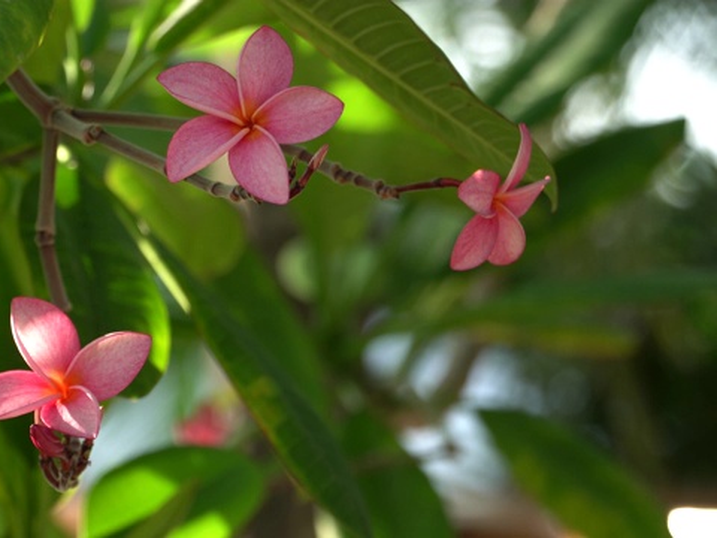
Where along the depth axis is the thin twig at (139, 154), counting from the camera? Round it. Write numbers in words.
Twenty-nine inches.

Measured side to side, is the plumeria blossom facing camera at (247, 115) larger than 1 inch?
Yep.

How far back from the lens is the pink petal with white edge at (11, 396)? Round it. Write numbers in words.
Twenty-seven inches.

